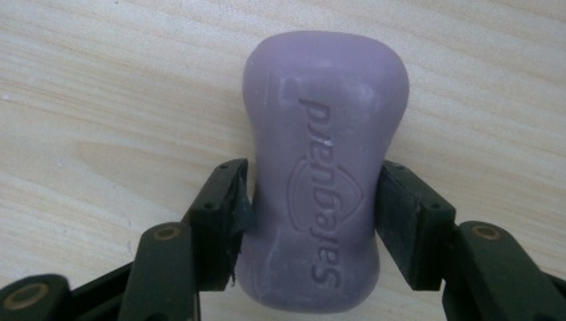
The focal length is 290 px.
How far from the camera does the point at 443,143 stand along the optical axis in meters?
0.11

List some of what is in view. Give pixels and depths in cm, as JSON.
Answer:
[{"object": "purple soap bar", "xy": [321, 166], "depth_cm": 7.5}]

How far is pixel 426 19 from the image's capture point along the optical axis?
0.335 ft

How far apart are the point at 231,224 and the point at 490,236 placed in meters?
0.06

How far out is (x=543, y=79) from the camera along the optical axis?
0.10 metres

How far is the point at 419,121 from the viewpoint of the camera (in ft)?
0.36

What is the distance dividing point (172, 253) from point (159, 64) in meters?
0.08

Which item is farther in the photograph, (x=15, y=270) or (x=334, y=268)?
(x=15, y=270)

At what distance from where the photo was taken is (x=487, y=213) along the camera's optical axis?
116mm

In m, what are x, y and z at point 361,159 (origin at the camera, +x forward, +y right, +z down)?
(0.076, 0.020, 0.000)

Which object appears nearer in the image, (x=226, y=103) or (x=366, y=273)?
(x=366, y=273)

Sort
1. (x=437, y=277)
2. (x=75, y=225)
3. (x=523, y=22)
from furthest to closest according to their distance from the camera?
(x=75, y=225), (x=523, y=22), (x=437, y=277)

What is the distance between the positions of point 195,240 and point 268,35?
75mm

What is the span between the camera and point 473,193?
0.375ft

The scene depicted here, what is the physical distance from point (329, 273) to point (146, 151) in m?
0.08

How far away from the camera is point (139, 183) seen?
117 mm

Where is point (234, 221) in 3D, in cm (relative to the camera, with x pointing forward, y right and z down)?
(7.5, -1.3, 1.6)

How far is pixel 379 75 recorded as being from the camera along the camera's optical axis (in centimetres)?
7.2
